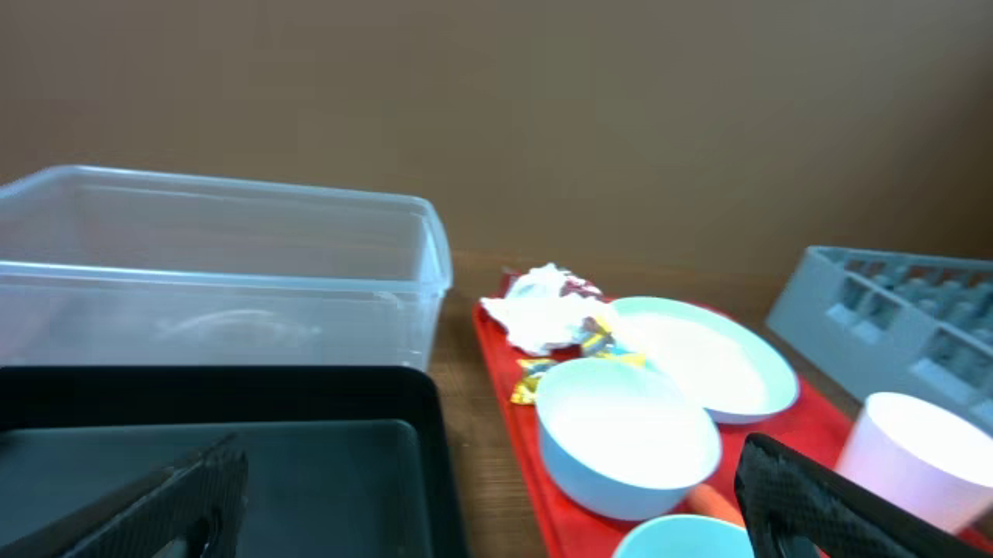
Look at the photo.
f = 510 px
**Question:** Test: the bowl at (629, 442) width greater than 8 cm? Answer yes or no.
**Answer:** yes

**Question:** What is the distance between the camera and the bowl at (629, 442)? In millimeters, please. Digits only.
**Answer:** 353

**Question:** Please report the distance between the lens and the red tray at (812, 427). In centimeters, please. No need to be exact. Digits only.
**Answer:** 43

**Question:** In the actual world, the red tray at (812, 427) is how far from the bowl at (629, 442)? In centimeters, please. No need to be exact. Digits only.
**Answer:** 19

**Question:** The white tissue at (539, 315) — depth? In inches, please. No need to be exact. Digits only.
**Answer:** 17

